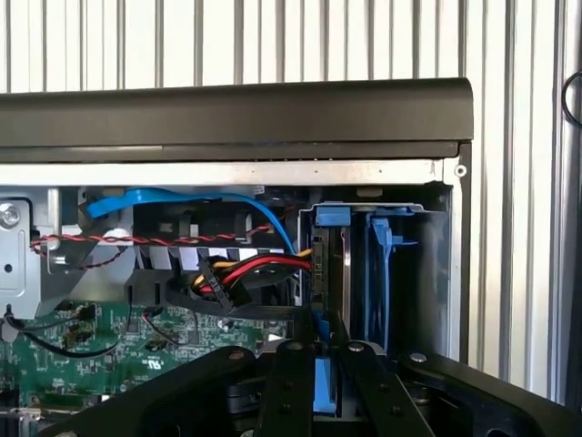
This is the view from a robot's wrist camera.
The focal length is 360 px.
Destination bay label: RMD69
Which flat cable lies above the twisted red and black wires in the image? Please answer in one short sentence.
The flat blue cable lies above the twisted red and black wires.

From this vantage point, how far off is the spot at column 446, row 148?
15.1 centimeters

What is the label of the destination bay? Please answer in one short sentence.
The destination bay is labelled RMD69.

The spot near column 379, row 264 further away than the spot at column 492, row 294? (Y/N)
N

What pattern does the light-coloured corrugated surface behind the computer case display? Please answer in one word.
Stripes

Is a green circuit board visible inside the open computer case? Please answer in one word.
Yes

